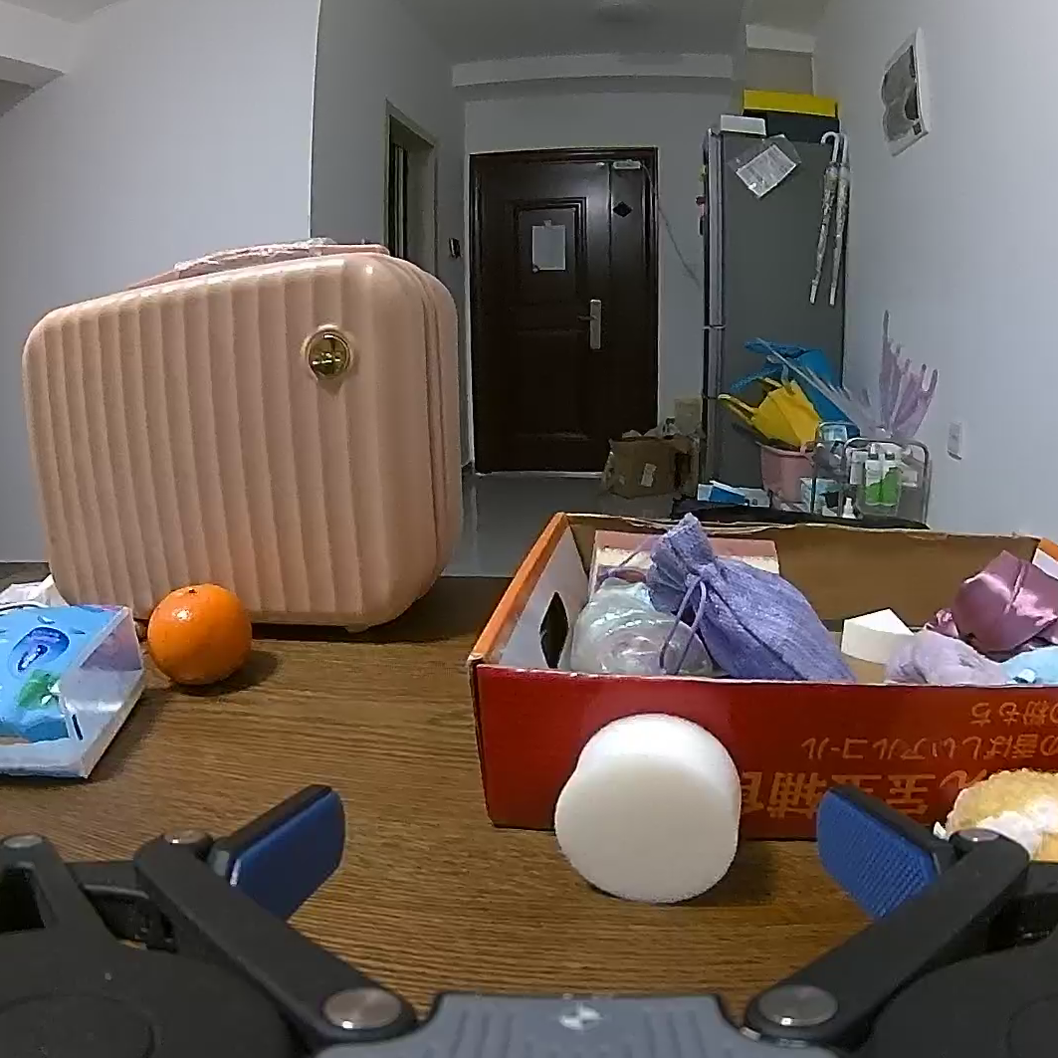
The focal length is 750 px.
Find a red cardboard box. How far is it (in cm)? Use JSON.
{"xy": [916, 744], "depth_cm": 24.9}
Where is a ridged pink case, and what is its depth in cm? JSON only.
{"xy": [186, 430], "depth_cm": 40.7}
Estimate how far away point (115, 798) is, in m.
0.29
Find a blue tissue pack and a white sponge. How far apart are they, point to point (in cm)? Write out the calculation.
Blue tissue pack: pixel (15, 691), depth ~ 27.7 cm
White sponge: pixel (650, 803), depth ~ 22.9 cm
Difference in the image plane ~ 29.2 cm
Depth difference = 27.7 - 22.9 = 4.8 cm
Total distance = sqrt(difference in the image plane**2 + depth difference**2) = sqrt(29.2**2 + 4.8**2) = 29.6 cm
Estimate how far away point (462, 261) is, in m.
4.28
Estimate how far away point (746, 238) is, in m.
2.63
